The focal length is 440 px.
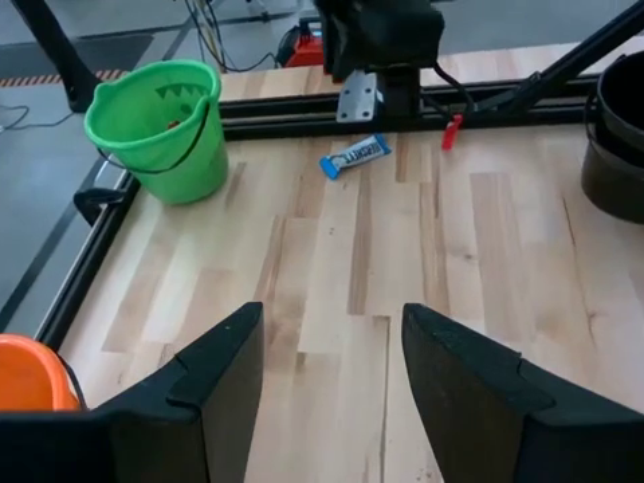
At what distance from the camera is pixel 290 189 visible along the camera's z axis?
56.2cm

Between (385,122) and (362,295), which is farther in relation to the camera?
(385,122)

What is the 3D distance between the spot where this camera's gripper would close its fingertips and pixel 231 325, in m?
0.03

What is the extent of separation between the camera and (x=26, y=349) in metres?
0.31

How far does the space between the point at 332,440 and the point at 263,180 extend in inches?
13.39

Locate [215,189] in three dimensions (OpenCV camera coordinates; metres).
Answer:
(-0.145, -0.070, 0.582)

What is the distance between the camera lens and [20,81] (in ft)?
8.92

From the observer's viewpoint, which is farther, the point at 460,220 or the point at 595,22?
the point at 595,22

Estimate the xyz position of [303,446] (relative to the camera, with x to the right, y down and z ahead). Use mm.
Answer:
(-16, 176, 370)

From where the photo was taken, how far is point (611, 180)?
1.453 feet

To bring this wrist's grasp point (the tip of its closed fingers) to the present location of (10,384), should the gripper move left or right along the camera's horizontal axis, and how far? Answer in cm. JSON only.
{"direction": "left", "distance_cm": 26.9}

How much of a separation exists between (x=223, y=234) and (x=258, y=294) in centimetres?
10.5

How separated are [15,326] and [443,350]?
6.218ft

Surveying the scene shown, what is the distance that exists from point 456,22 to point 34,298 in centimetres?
241.2

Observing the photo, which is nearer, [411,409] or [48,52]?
[411,409]

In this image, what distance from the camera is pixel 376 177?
0.55 meters

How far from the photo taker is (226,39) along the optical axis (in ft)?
8.72

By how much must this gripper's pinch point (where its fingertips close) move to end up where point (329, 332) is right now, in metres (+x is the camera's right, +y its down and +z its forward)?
(0.003, 0.070, 0.322)

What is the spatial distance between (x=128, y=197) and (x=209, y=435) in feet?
1.93

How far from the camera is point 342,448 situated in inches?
14.37

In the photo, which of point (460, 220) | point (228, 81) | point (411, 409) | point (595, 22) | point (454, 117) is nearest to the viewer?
point (411, 409)

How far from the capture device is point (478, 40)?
87.08 inches

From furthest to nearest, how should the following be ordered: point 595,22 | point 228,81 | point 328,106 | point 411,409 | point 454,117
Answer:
point 595,22 → point 228,81 → point 328,106 → point 454,117 → point 411,409

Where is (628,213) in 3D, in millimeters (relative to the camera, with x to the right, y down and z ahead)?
(308, -28, 454)

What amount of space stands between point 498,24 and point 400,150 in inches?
83.04

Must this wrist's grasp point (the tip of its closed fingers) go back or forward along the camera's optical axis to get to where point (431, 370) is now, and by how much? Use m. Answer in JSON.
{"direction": "back", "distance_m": 0.020}

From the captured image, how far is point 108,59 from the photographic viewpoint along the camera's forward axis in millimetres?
2725
